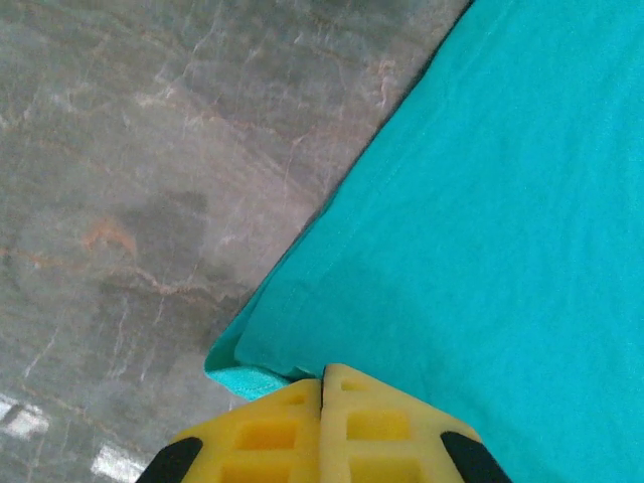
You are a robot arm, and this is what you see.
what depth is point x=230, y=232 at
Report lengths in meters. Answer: 0.168
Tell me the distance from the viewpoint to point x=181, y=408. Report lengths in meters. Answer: 0.165
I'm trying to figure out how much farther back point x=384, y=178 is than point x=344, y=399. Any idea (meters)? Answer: 0.113
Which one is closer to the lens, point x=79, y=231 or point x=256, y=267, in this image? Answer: point x=79, y=231
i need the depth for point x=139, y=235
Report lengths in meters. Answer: 0.156
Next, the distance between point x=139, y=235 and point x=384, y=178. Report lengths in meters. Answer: 0.111
